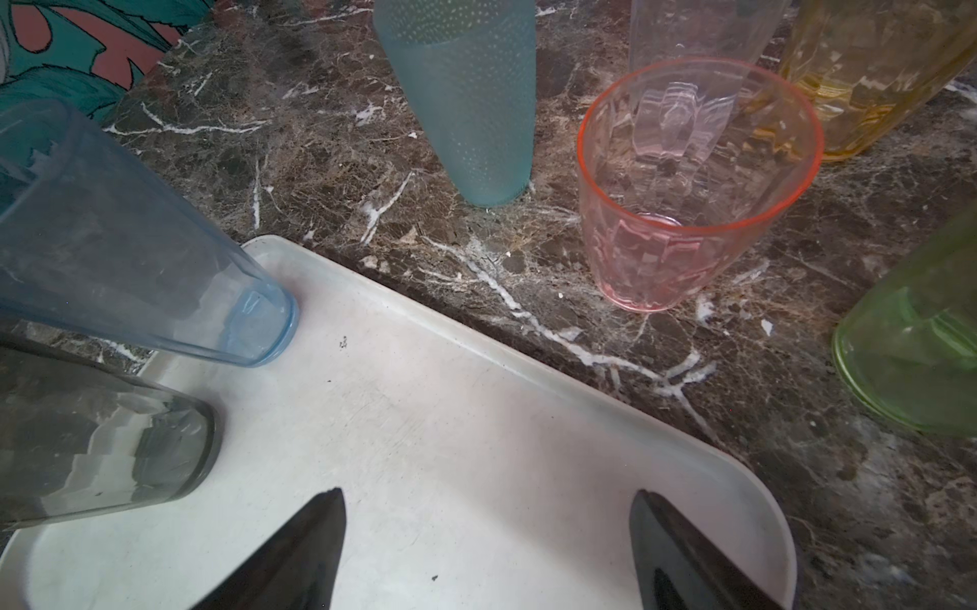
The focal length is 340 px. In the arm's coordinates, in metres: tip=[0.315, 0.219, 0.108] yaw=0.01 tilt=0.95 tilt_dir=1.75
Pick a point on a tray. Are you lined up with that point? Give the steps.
Tray: at (490, 464)
Going straight down, the gripper lands at: (520, 506)
Error right in the picture ~ -0.015 m
Error up in the picture ~ 0.018 m
Picture right, in the arm's axes = (cos(yaw), sin(yaw)) = (cos(0.01), sin(0.01)) = (1.000, 0.010)
Picture up, in the arm's axes = (-sin(yaw), cos(yaw)) = (-0.010, 1.000)
Move = error right * picture right + error up * picture up = -0.015 * (1.000, 0.010) + 0.018 * (-0.010, 1.000) = (-0.015, 0.018) m
New position = tip + move = (0.315, 0.219) + (-0.015, 0.018) = (0.300, 0.237) m
Length of the move = sqrt((-0.015)**2 + 0.018**2) = 0.023 m
Lined up (within 0.02 m)? 0.023 >= 0.02, so no
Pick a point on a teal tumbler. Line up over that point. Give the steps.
Teal tumbler: at (459, 47)
Going straight down, the gripper lands at: (520, 506)
Error right in the picture ~ -0.003 m
Error up in the picture ~ 0.167 m
Picture right, in the arm's axes = (cos(yaw), sin(yaw)) = (cos(0.01), sin(0.01)) = (1.000, 0.010)
Picture up, in the arm's axes = (-sin(yaw), cos(yaw)) = (-0.010, 1.000)
Move = error right * picture right + error up * picture up = -0.003 * (1.000, 0.010) + 0.167 * (-0.010, 1.000) = (-0.005, 0.167) m
New position = tip + move = (0.315, 0.219) + (-0.005, 0.167) = (0.310, 0.386) m
Length of the move = sqrt((-0.005)**2 + 0.167**2) = 0.167 m
Lined up before moving (within 0.02 m)? 0.167 >= 0.02, so no
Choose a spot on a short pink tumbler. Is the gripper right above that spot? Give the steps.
Short pink tumbler: at (700, 141)
Going straight down, the gripper lands at: (520, 506)
Error right in the picture ~ 0.102 m
Error up in the picture ~ 0.146 m
Picture right, in the arm's axes = (cos(yaw), sin(yaw)) = (cos(0.01), sin(0.01)) = (1.000, 0.010)
Picture up, in the arm's axes = (-sin(yaw), cos(yaw)) = (-0.010, 1.000)
Move = error right * picture right + error up * picture up = 0.102 * (1.000, 0.010) + 0.146 * (-0.010, 1.000) = (0.101, 0.147) m
New position = tip + move = (0.315, 0.219) + (0.101, 0.147) = (0.416, 0.366) m
Length of the move = sqrt(0.101**2 + 0.147**2) = 0.178 m
Lined up (within 0.02 m)? 0.178 >= 0.02, so no
